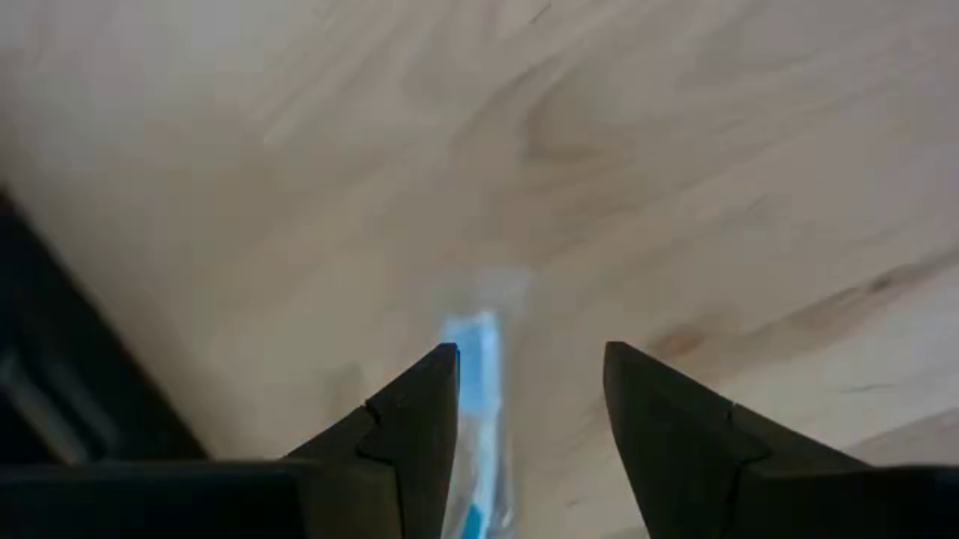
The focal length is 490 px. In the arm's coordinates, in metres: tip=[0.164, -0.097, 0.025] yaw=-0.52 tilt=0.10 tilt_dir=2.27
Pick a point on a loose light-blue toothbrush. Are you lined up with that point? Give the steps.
Loose light-blue toothbrush: at (478, 360)
Going straight down, the gripper lands at: (529, 299)
Gap right in the image ~ -0.015 m
Gap up in the image ~ -0.020 m
Image right, in the arm's axes = (cos(yaw), sin(yaw)) = (cos(-0.52), sin(-0.52)) = (0.868, -0.497)
Image up, in the arm's axes = (-sin(yaw), cos(yaw)) = (0.497, 0.868)
Move = gap right * image right + gap up * image up = -0.015 * (0.868, -0.497) + (-0.020) * (0.497, 0.868) = (-0.023, -0.010) m
Goal = tip + move = (0.164, -0.097) + (-0.023, -0.010) = (0.141, -0.107) m
Length of the move = sqrt((-0.023)**2 + (-0.010)**2) = 0.025 m
Lined up (within 0.02 m)? 0.025 >= 0.02, so no
